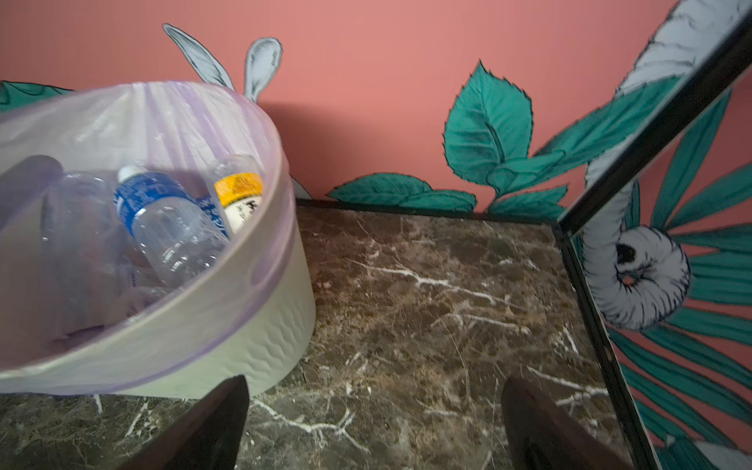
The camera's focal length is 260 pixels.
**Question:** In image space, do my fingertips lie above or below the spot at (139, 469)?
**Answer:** Above.

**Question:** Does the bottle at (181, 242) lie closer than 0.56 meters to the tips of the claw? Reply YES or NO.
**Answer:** YES.

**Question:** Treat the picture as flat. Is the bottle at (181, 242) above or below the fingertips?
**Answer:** Above.

